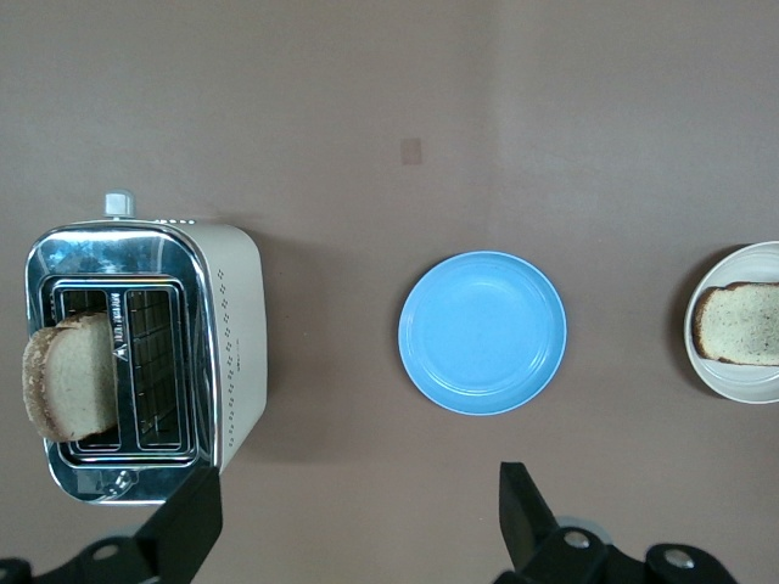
| the plate @ (482, 331) left or right of hand | right |
| the toaster @ (177, 282) lateral side | left |
| the top bread slice @ (68, 374) horizontal side vs hand | left |
